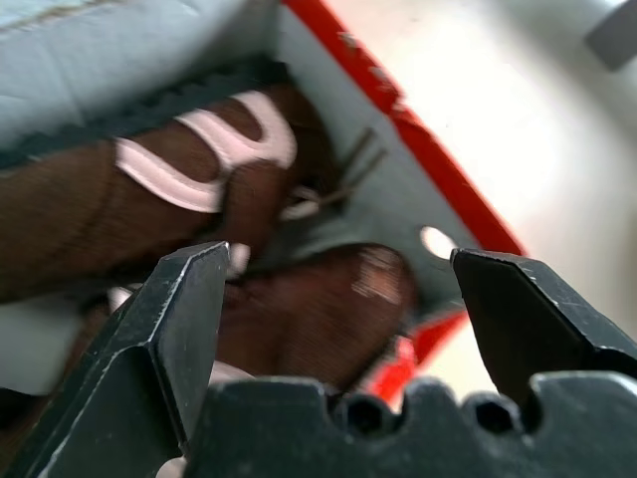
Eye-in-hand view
Q1. Depth estimate for pixel (122,165), please. Report lengths in centimetres.
A1. 12.5

Q2. Tell me the distance between pixel (92,88) and pixel (141,220). Report lengths in centimetres.
A2. 5.2

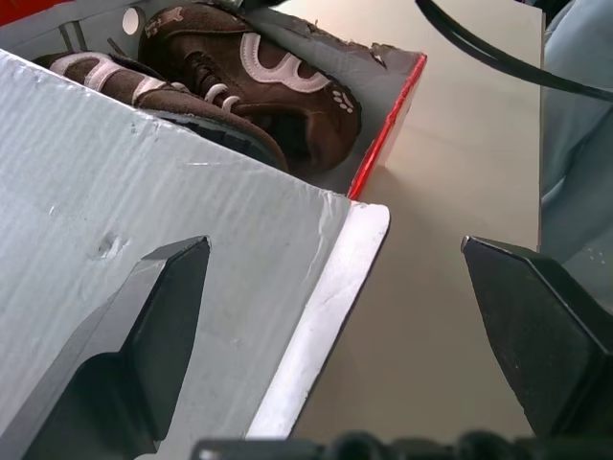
Q3. Depth estimate for pixel (324,363), please. Report lengths in centimetres.
A3. 9.4

Q4. Tell me the distance between pixel (276,421) and pixel (203,199). Report lengths in centimetres.
A4. 6.9

